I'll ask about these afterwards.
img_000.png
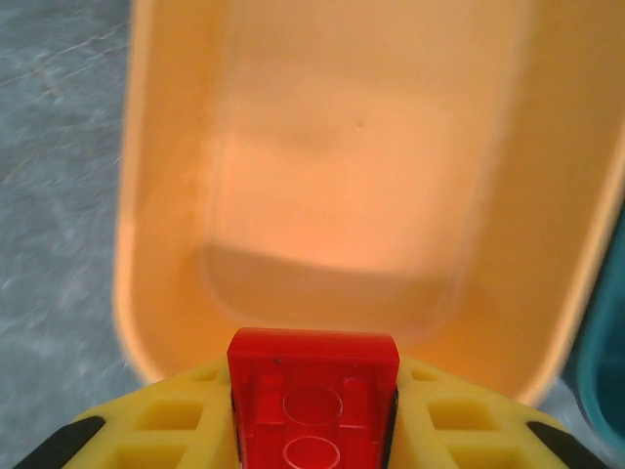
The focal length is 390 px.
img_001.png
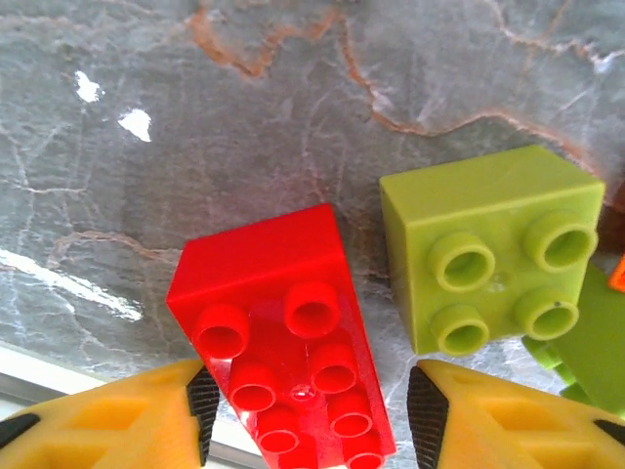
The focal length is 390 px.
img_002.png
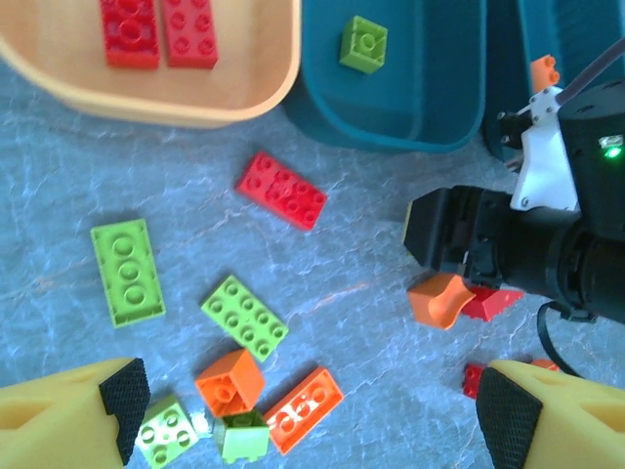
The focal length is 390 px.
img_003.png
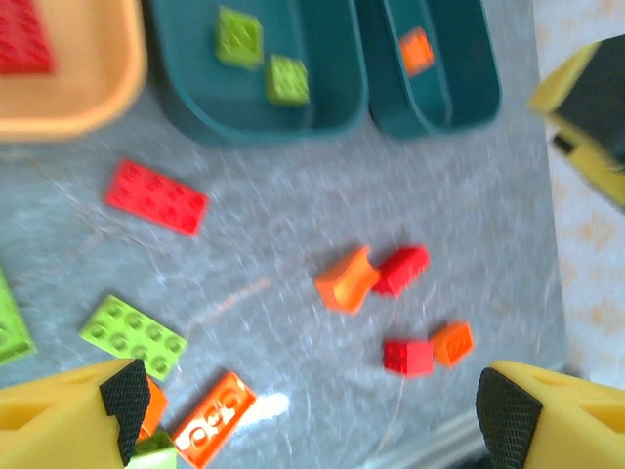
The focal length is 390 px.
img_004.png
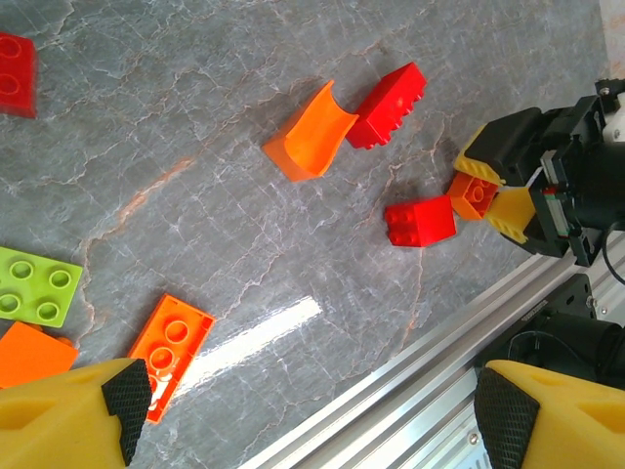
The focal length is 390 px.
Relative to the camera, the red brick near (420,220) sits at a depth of 27.4 cm.
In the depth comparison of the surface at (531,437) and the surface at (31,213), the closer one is the surface at (531,437).
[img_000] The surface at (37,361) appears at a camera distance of 20.3 cm.
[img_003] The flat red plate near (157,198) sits 26.7 cm from the camera.
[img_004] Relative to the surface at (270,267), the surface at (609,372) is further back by 5.8 cm.
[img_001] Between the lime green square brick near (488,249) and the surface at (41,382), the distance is 11.1 cm.
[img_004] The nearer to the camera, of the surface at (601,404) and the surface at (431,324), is the surface at (601,404).
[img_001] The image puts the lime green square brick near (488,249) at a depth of 5.9 cm.
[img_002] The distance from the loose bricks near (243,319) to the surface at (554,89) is 26.3 cm.
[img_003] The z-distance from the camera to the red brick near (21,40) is 22.7 cm.
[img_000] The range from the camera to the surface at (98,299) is 19.7 cm.
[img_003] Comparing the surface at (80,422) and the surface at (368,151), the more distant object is the surface at (368,151).
